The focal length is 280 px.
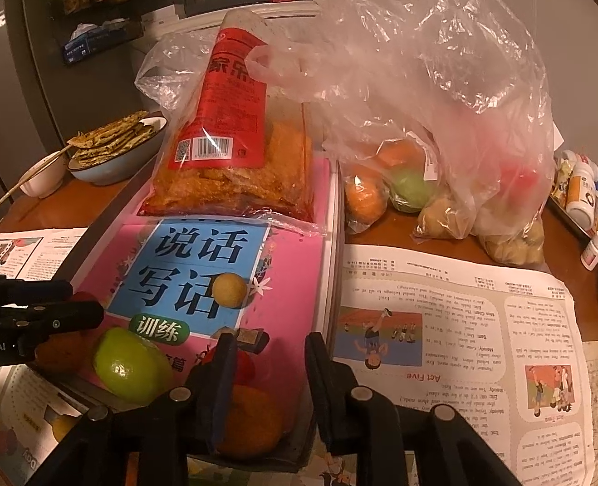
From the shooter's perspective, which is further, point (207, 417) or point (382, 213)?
point (382, 213)

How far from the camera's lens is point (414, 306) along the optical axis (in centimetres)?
18.8

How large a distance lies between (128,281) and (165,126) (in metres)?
0.284

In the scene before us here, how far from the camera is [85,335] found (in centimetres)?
14.8

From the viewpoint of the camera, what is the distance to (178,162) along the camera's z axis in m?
0.232

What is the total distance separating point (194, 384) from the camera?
7.6cm

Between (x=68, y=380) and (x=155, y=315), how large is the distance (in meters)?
0.086

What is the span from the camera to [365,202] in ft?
0.765

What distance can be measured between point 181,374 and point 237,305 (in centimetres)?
5.8

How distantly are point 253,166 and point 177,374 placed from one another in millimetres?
169

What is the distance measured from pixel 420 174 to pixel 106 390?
0.296 m

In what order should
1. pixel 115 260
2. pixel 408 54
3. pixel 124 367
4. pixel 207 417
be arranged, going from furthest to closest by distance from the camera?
pixel 115 260 > pixel 408 54 > pixel 124 367 > pixel 207 417

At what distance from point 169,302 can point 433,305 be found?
196 millimetres

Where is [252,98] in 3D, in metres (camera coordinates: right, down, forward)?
(-0.042, -0.140, 0.241)

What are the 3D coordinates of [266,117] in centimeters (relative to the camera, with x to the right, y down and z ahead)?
(-2.9, -11.9, 24.4)

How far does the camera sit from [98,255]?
22.0 centimetres

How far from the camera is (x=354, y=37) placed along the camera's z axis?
0.177 meters

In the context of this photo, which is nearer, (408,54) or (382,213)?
(408,54)

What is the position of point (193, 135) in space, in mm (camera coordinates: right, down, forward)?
(-91, -98, 222)

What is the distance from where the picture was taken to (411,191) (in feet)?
0.779

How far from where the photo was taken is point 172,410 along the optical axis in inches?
2.41

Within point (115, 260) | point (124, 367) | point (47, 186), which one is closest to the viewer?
point (124, 367)

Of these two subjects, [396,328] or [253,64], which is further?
[253,64]
